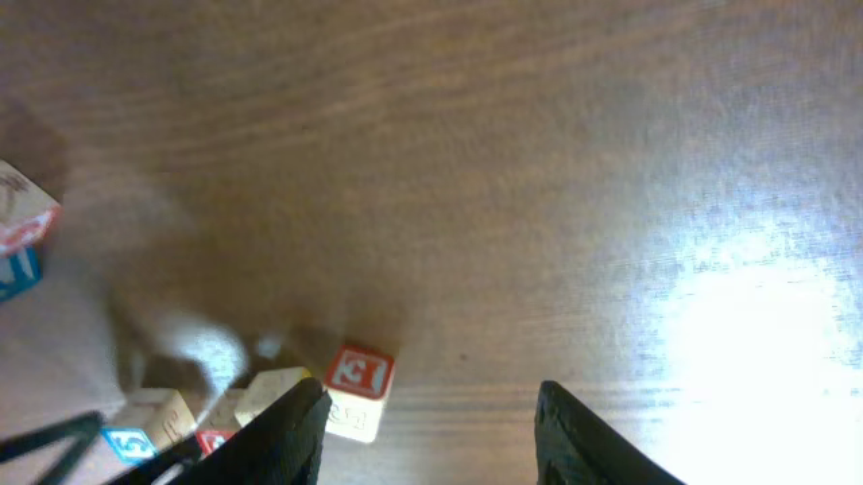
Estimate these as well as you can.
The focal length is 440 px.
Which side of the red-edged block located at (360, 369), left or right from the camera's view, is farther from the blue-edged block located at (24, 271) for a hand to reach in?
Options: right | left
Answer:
right
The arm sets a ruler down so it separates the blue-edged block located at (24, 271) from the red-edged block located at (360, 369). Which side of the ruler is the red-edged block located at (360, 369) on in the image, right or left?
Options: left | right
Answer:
right
